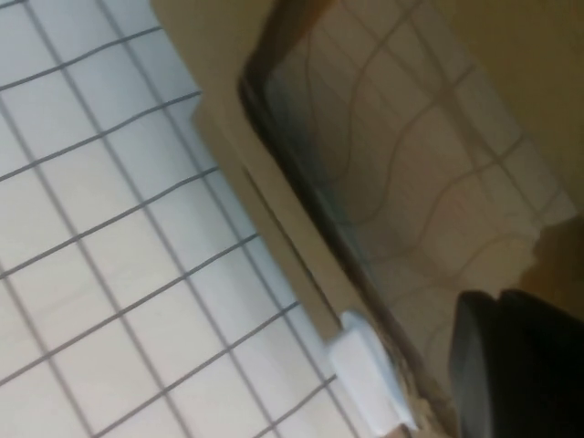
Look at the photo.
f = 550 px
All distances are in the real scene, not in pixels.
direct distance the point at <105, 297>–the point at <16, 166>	0.091 m
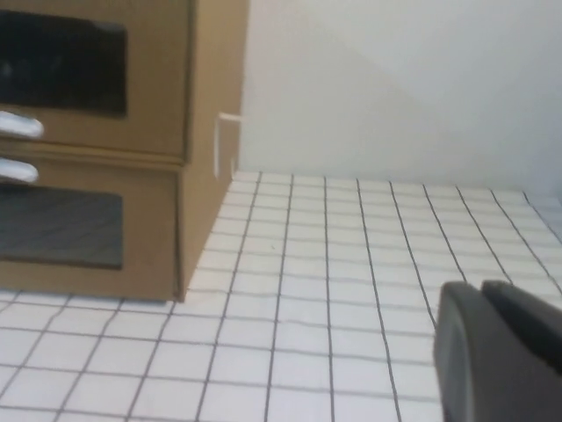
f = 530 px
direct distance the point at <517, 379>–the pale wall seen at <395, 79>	0.665 m
